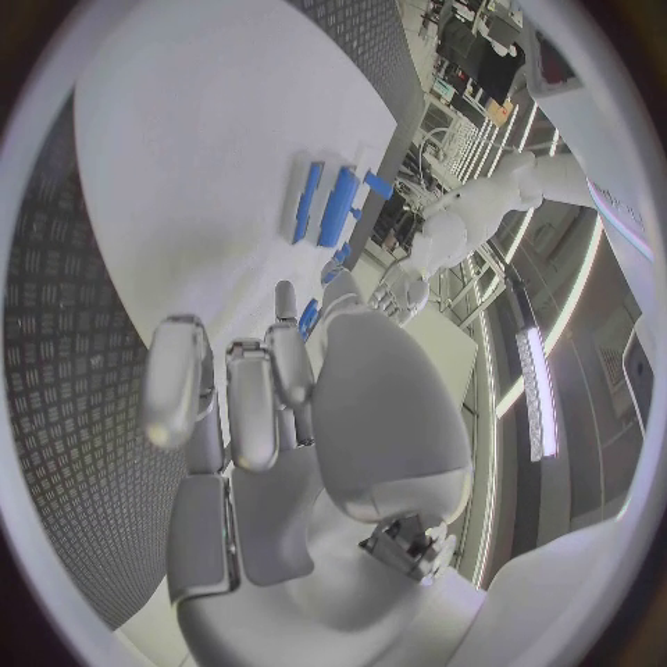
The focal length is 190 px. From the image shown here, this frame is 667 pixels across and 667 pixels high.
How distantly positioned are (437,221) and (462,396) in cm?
128.9

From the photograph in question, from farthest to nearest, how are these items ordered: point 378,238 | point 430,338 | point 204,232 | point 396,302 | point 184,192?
point 378,238 > point 430,338 > point 396,302 > point 204,232 > point 184,192

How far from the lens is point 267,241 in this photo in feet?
0.423

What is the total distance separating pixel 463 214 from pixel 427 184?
1.590 ft

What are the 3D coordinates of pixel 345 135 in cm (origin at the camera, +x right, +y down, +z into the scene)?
(1.7, -14.6, 13.5)

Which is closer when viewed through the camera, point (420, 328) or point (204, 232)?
point (204, 232)

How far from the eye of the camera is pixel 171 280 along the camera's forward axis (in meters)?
0.069

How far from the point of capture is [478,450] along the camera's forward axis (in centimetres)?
160.7

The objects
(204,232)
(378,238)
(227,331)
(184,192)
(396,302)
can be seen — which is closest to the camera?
(184,192)

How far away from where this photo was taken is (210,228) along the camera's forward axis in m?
0.077

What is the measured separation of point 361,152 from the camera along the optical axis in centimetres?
18.5

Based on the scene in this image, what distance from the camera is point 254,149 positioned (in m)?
0.073

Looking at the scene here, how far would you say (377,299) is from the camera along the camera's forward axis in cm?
37.6

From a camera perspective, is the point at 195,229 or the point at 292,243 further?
the point at 292,243

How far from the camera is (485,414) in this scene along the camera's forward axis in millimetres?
1687

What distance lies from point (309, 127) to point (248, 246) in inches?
3.02

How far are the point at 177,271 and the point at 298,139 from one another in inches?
3.71

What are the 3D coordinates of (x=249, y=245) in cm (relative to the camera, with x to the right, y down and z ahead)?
(-5.1, -4.6, 11.2)

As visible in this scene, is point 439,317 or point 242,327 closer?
point 242,327

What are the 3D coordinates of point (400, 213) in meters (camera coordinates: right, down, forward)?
(0.741, -0.965, 1.653)

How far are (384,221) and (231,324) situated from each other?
2.032m

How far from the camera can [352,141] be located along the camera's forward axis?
0.496 feet

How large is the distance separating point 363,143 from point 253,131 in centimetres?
17.1
